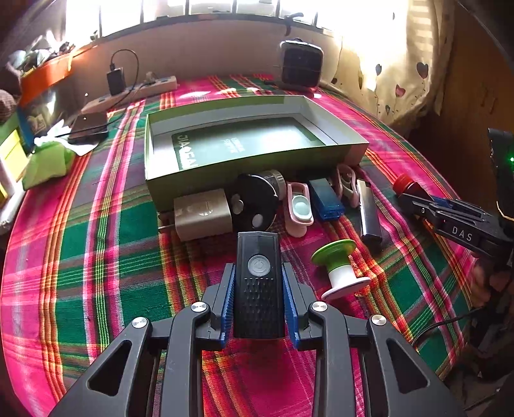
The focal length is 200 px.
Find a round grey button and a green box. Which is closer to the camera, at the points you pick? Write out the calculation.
Round grey button: pixel (259, 265), depth ≈ 11.0 cm
Green box: pixel (199, 147), depth ≈ 21.4 cm
Depths: 11.0 < 21.4
Closer: round grey button
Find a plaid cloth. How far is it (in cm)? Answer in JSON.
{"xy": [90, 264], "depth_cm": 11.8}
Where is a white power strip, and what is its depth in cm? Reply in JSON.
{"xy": [104, 103], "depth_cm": 30.3}
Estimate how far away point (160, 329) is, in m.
0.065
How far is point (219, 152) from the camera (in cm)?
20.9
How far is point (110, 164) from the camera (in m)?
0.192
